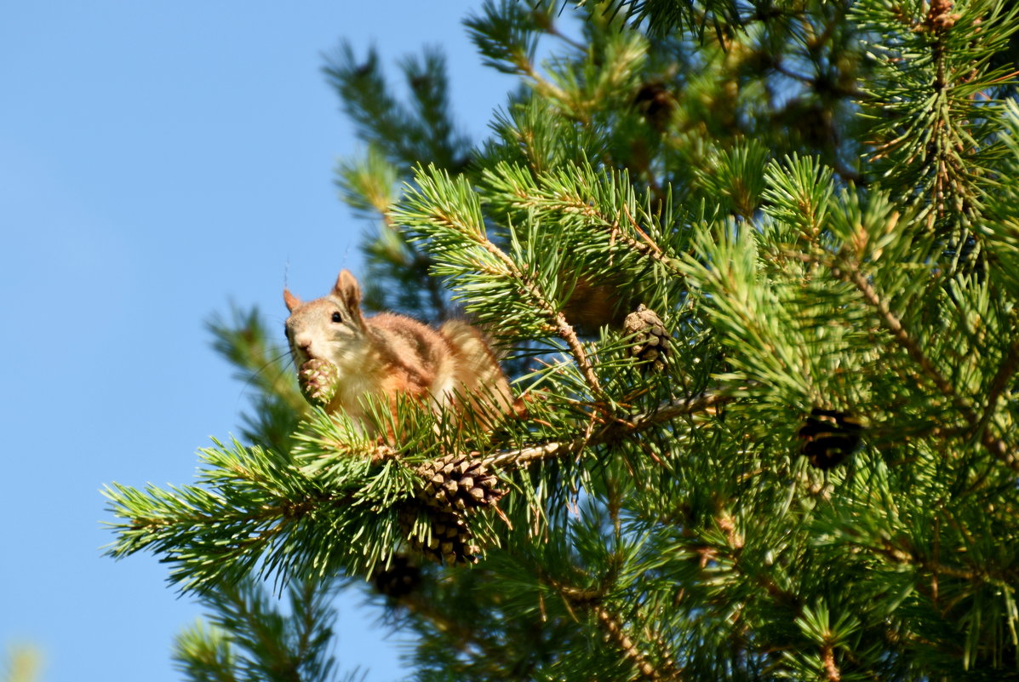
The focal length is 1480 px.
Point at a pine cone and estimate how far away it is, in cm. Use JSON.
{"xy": [459, 484], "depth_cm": 66.1}
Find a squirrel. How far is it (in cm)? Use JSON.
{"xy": [392, 360], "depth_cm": 94.4}
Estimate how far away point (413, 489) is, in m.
0.661
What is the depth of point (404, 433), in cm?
67.6
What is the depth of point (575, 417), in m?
0.693
